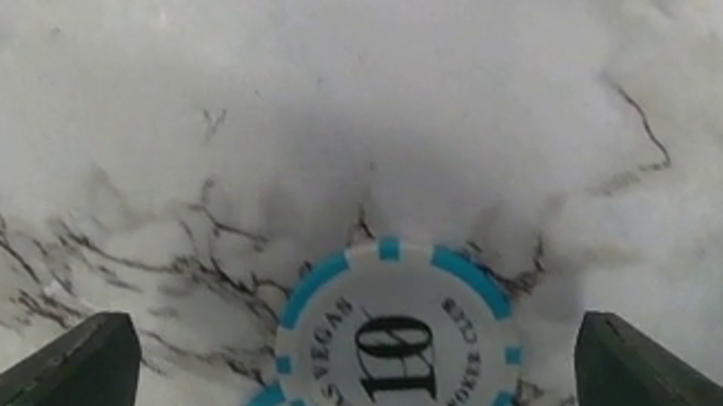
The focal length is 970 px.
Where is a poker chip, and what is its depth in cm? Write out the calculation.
Location: (398, 333)
Endpoints: (276, 346), (517, 346)
Apparent span = 517 - 276 = 241 px
Physical span ~ 4.1 cm
Depth = focal length * physical span / apparent span = 970 * 4.1 / 241 = 16.5 cm
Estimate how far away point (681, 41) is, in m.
0.137
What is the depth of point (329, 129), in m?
0.147
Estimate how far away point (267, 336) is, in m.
0.164
